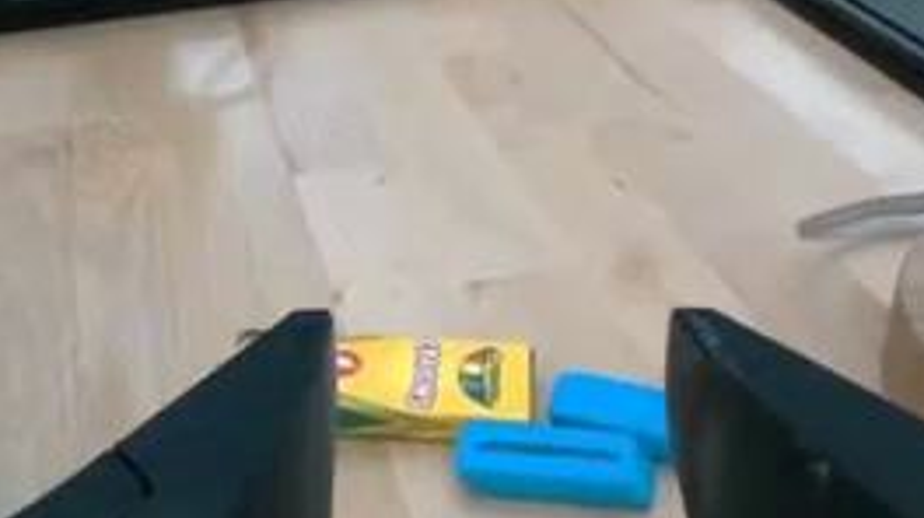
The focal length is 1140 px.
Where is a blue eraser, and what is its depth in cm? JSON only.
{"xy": [530, 463], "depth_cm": 32.8}
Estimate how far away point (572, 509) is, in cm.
32.8
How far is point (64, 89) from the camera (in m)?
0.581
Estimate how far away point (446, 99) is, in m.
0.559
